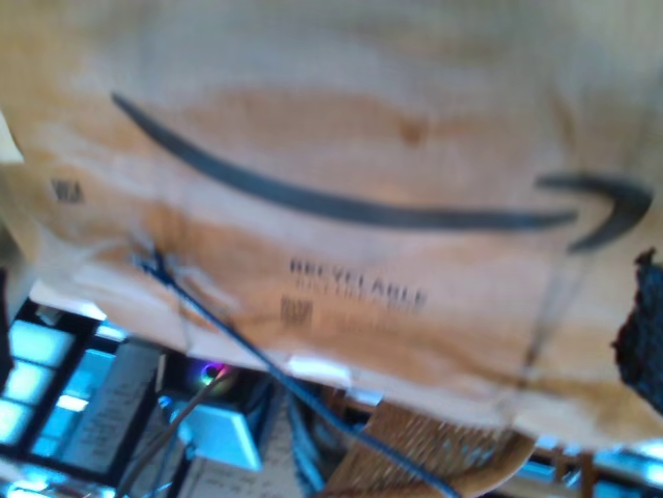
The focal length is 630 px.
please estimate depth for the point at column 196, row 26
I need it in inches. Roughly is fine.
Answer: 12
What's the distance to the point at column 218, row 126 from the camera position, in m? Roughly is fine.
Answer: 0.36
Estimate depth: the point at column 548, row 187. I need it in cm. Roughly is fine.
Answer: 35
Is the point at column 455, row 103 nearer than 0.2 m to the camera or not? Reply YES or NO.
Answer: NO
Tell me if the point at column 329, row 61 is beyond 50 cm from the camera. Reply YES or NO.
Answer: NO
